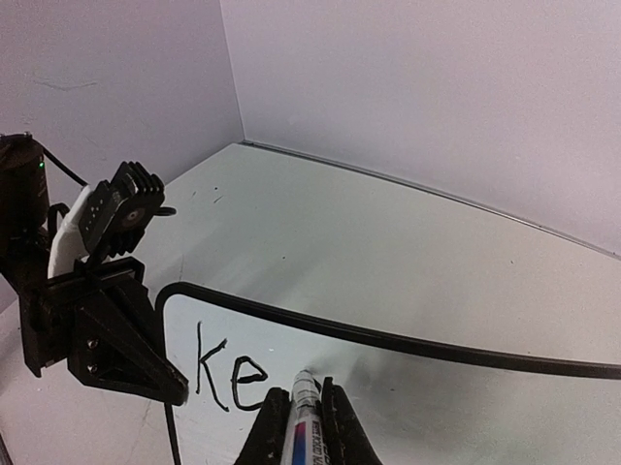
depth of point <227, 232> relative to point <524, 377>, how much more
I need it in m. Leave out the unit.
0.413

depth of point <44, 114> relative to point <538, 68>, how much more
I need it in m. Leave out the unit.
0.062

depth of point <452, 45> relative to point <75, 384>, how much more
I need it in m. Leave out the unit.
0.096

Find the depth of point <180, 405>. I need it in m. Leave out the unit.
0.167

